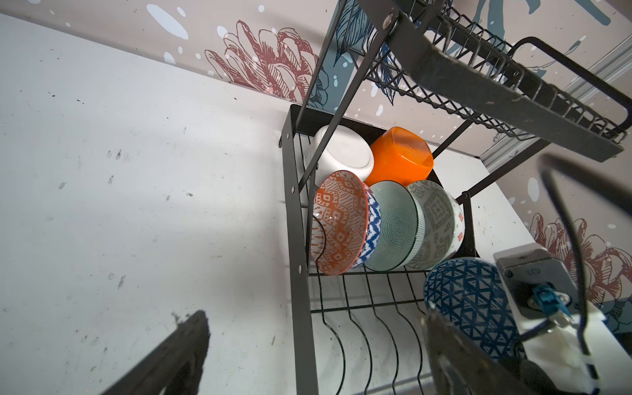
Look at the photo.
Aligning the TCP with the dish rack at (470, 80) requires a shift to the right.
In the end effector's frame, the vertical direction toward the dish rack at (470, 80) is up.
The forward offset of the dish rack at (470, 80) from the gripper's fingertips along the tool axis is 3 inches.
